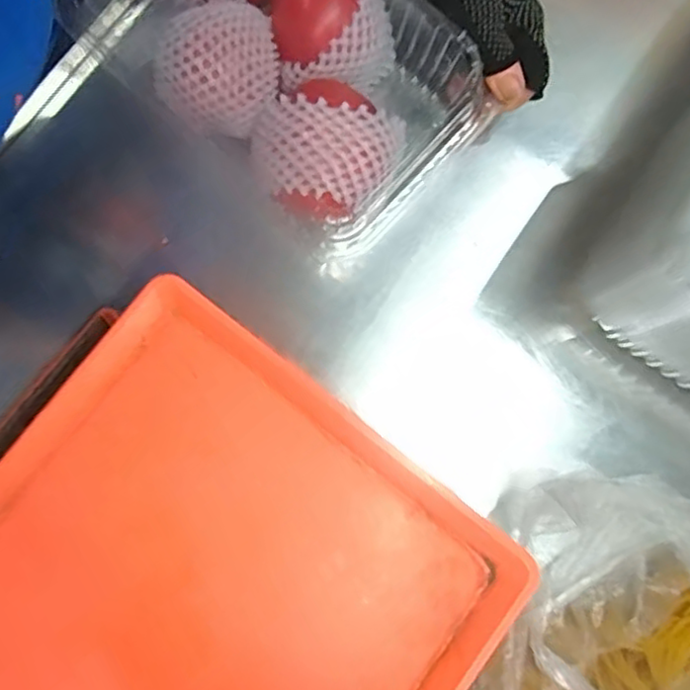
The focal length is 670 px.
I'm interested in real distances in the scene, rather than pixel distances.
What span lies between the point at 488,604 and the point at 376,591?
5.4 centimetres

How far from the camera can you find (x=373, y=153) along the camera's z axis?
39.8 centimetres

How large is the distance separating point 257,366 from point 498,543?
0.470ft

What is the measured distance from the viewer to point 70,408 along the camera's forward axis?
0.339m

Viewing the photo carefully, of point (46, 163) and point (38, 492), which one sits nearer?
point (38, 492)

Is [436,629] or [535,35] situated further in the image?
[535,35]

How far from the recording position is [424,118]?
508mm

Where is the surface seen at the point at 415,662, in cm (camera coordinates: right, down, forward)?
(3.2, 14.5, 33.1)

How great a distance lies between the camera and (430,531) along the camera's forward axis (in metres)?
0.340

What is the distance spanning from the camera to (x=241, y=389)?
13.49 inches

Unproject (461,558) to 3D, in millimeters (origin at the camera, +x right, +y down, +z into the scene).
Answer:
(55, 101, 339)

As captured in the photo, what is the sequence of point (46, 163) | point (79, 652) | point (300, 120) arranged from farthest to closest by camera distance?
point (46, 163)
point (300, 120)
point (79, 652)

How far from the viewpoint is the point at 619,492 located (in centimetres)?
38.4

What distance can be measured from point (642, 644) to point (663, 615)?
0.021 metres

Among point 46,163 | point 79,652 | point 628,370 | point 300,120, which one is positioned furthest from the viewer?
point 46,163

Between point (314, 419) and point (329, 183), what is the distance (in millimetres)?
145

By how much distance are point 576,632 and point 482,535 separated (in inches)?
4.85

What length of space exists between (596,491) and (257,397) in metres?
0.196

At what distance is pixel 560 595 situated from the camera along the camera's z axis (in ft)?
1.165

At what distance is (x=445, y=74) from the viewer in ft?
1.503

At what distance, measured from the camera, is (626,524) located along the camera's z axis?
369 millimetres

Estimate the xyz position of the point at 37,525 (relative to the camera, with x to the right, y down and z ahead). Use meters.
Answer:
(-0.151, 0.087, 0.335)

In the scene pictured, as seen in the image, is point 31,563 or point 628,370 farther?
point 628,370
